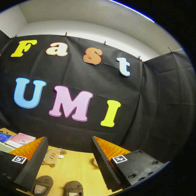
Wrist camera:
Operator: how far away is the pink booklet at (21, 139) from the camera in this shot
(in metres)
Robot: 0.382 m.
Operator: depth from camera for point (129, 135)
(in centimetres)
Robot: 85.4 cm.
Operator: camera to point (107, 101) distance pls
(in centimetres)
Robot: 83.4 cm.
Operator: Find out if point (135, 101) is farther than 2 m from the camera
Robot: No.
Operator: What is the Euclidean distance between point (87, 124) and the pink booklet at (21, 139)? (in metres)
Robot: 0.571 m.
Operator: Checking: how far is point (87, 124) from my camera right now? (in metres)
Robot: 0.759 m.
